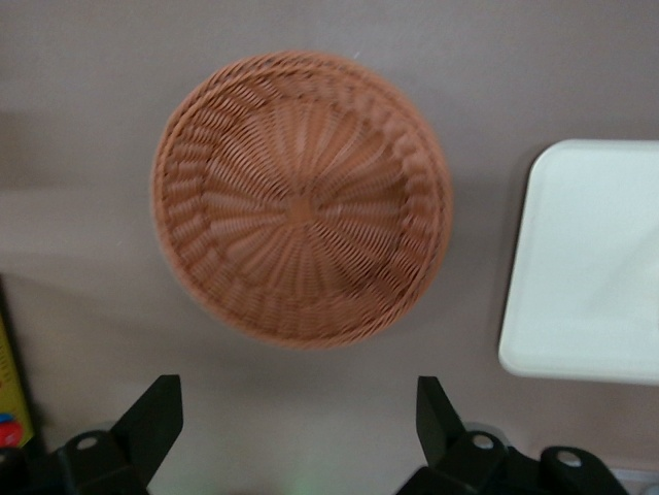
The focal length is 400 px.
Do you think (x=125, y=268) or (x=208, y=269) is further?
(x=125, y=268)

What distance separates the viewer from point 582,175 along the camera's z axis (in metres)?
0.395

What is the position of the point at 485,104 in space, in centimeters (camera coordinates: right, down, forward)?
(14.8, -14.3, 38.4)

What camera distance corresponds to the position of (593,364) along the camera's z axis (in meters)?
0.465

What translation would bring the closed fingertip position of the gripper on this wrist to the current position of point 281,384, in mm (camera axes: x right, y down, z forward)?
(-54, 119, 359)

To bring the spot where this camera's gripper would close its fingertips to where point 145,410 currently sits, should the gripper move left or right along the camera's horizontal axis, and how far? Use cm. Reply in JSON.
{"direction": "left", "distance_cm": 4.4}

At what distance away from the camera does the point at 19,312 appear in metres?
0.525

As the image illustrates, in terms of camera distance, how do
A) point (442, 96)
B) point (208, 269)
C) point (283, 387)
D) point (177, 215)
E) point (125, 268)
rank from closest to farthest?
point (442, 96) → point (177, 215) → point (208, 269) → point (125, 268) → point (283, 387)

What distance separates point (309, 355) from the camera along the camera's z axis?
0.503 meters

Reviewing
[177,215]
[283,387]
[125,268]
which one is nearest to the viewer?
[177,215]

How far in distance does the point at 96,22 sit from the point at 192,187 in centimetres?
18.3

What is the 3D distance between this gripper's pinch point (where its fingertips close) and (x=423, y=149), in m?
0.251

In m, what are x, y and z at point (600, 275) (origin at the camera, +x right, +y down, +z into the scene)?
(0.290, 0.025, 0.429)

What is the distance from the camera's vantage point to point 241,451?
1.872ft

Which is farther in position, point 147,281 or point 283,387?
point 283,387

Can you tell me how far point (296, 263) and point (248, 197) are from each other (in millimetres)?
89

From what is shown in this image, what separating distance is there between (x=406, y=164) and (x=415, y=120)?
5.1 centimetres

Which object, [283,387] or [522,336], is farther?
[283,387]

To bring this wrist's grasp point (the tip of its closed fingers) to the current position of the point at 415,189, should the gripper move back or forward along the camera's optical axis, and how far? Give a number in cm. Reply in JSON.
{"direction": "forward", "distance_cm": 22.4}

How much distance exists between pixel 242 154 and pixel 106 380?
0.380 meters

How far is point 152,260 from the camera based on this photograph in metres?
0.478

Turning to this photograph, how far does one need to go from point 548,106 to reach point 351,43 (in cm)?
19.7

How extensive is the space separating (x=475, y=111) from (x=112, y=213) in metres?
0.412

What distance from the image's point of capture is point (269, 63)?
335 mm

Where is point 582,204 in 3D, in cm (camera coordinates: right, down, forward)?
(25.5, -4.9, 40.5)

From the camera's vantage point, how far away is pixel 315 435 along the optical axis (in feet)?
1.793

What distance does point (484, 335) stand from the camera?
468 mm
